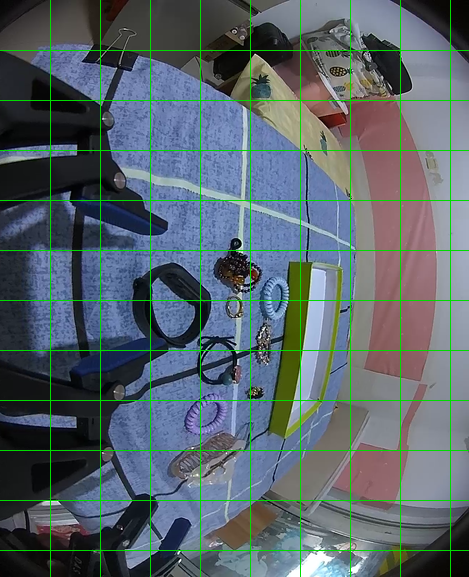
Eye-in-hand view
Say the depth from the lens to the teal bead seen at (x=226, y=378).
Maybe 20.9 centimeters.

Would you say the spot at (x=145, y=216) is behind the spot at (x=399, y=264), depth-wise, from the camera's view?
no

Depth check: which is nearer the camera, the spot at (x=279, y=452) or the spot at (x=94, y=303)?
I'd say the spot at (x=94, y=303).

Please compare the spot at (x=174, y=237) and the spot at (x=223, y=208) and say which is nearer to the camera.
The spot at (x=174, y=237) is nearer.

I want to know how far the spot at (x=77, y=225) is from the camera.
Looks like 11.5 centimeters.

